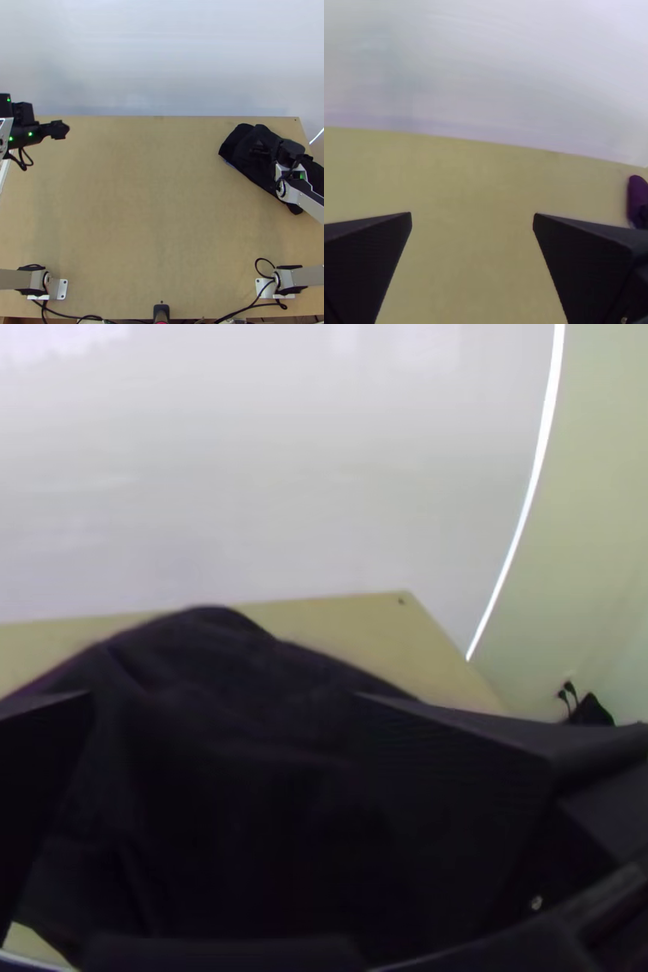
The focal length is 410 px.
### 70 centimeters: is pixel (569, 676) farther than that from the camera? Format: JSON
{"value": true}

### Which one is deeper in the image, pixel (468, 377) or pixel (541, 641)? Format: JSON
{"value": "pixel (541, 641)"}

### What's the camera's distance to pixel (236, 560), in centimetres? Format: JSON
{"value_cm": 46}

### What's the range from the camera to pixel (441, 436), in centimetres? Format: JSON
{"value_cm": 45}

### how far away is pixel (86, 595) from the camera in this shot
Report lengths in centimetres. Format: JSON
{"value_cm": 41}

